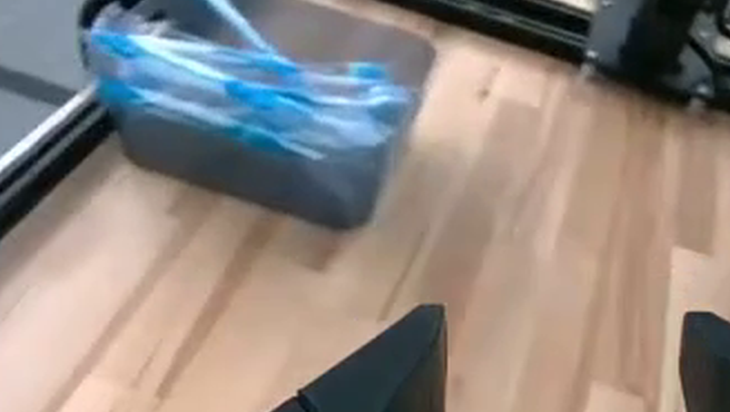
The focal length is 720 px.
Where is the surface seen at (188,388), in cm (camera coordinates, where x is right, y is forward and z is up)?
(-9.4, 41.4, -10.0)

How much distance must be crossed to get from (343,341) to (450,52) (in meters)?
0.338

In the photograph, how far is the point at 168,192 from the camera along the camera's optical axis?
51.8 cm

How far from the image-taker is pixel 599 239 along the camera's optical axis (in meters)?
0.519

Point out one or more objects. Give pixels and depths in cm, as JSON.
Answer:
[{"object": "blue-accented toothbrushes", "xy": [245, 74], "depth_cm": 49.4}]

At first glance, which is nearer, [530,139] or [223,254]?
[223,254]

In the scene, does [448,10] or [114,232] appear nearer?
[114,232]

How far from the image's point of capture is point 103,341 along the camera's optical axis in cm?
43.2

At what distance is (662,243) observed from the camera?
522 millimetres

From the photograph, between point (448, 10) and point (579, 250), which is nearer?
point (579, 250)

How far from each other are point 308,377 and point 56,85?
5.715 feet

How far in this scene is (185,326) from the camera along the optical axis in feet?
1.454

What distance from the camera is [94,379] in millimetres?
415

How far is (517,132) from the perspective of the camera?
0.602m

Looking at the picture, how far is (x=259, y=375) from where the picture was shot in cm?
42.3

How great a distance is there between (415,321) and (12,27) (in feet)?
7.446

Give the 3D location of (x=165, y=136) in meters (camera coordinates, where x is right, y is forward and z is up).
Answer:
(-0.125, 0.501, 0.044)

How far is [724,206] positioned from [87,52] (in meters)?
0.477
